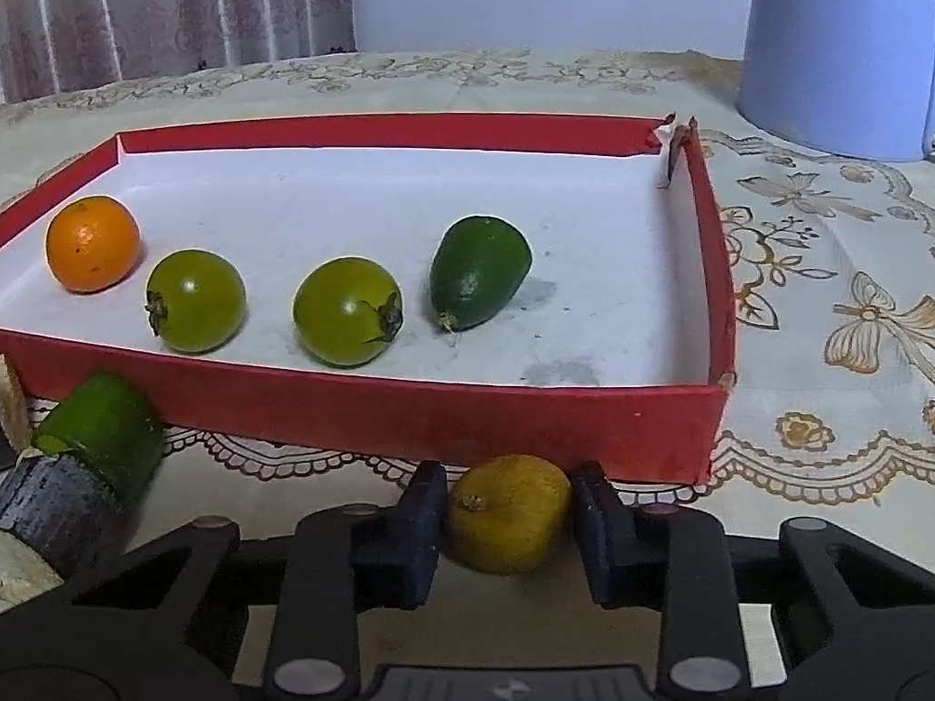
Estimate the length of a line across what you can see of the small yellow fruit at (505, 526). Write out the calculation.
Physical size: about 2.5 cm
Edges: (499, 576), (516, 455)
Apparent size = sqrt((516 - 499)^2 + (576 - 455)^2) = 122 px
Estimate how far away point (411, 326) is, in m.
0.231
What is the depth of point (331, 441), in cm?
17.8
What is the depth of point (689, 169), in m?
0.275
